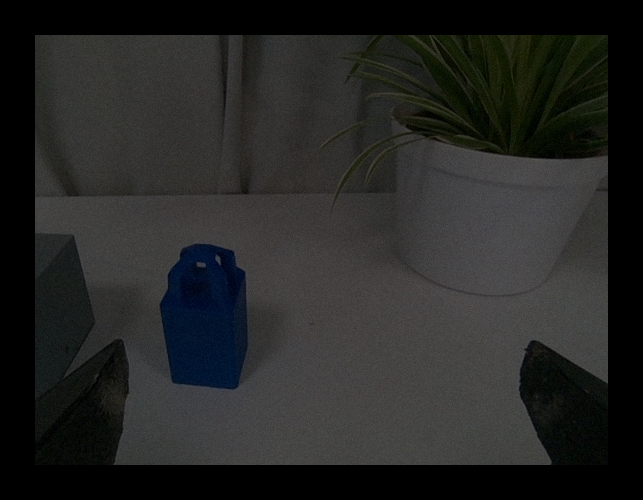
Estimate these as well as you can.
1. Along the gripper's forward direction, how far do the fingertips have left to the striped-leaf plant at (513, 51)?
11.3 in.
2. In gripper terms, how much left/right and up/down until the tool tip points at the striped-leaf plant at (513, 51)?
6.4 in to the right; 0.8 in up.
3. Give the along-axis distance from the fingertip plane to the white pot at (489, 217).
9.8 in.
